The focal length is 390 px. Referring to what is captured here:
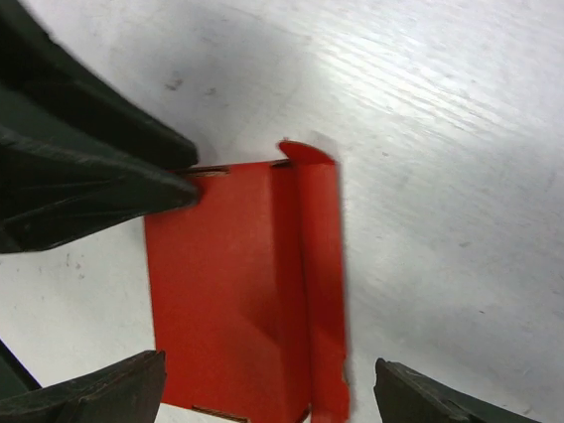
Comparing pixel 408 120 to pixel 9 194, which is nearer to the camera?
pixel 9 194

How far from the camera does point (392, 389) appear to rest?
11.4 cm

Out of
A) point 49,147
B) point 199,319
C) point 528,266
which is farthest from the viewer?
point 199,319

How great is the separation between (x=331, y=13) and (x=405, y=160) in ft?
0.237

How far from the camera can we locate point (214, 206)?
178 millimetres

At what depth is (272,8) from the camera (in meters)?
0.181

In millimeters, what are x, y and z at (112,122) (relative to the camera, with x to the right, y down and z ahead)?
(-72, -38, 164)

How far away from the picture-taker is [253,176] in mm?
169

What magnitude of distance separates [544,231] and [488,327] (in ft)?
0.143

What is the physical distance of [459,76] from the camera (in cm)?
15.5

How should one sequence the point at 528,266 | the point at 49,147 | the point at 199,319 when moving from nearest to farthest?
1. the point at 49,147
2. the point at 528,266
3. the point at 199,319

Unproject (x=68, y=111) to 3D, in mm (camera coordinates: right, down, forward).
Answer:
(-87, -41, 155)

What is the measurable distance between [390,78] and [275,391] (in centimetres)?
14.4

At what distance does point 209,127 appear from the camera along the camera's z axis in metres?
0.201

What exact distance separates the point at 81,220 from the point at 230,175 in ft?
0.217

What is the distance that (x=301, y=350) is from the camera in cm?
18.3

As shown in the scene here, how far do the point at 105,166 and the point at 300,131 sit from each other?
0.283ft

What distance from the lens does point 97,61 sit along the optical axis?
0.225 metres

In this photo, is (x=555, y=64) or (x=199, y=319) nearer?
(x=555, y=64)

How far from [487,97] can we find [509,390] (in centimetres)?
11.7

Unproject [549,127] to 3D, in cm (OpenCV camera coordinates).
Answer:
(9.8, -3.1, 14.5)

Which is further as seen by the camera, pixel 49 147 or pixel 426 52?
pixel 426 52

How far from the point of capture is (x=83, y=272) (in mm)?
248
